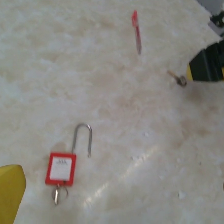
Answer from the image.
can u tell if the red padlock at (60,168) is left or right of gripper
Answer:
Left
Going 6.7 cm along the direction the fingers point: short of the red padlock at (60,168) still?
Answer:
Yes
